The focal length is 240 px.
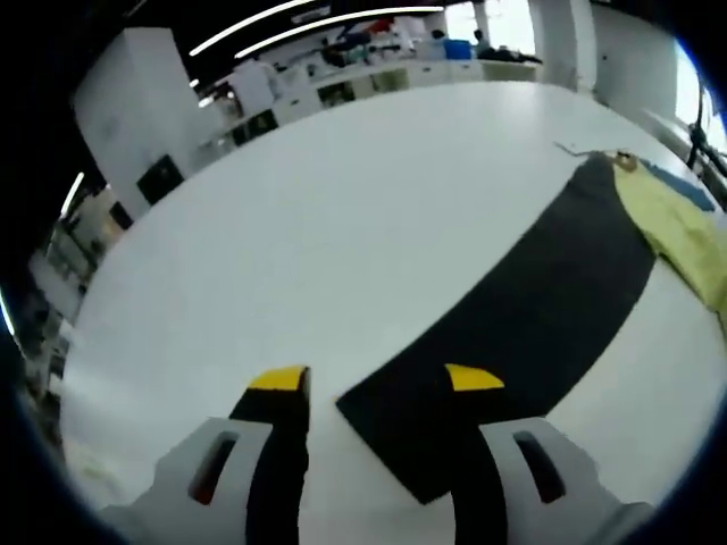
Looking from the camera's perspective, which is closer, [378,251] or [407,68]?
[378,251]

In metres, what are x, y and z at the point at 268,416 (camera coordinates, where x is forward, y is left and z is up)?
(0.067, 0.037, -0.053)

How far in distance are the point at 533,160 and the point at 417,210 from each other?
0.192 meters

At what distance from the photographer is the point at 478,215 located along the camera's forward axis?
205 millimetres

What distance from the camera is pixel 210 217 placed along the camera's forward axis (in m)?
0.353

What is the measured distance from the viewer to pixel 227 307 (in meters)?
0.207

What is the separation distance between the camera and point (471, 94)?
1.635 feet

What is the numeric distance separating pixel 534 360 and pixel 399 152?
302 millimetres

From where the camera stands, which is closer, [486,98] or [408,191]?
[408,191]

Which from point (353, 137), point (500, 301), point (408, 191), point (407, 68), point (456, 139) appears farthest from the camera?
point (407, 68)

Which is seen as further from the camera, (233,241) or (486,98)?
(486,98)

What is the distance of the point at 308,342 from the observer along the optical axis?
16.6 cm

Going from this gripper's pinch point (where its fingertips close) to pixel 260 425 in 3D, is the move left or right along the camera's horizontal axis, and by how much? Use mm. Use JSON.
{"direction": "left", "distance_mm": 35}

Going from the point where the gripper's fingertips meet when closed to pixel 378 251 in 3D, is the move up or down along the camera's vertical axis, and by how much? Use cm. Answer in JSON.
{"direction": "up", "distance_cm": 6.3}

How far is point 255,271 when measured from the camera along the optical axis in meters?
0.228

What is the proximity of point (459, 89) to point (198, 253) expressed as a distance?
79.2cm

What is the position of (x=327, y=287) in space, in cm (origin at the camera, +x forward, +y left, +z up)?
(19.4, 3.7, -1.7)

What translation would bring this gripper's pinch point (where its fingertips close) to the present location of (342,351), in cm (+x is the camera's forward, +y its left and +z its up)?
(3.2, 1.8, -0.7)

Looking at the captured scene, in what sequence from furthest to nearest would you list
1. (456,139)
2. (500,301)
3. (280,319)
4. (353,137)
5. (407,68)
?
1. (407,68)
2. (353,137)
3. (456,139)
4. (280,319)
5. (500,301)

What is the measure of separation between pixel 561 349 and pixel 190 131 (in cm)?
251.0

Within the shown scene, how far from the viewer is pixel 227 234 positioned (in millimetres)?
294

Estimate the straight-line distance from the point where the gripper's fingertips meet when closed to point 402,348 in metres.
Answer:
0.032

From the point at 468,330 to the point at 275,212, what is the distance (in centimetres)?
26.3

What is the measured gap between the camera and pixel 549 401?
9.8cm

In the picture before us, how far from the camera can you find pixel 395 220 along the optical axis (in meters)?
0.225

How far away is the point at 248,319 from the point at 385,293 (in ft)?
0.410

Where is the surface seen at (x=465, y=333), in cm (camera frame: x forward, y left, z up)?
(14.3, -5.9, -4.3)
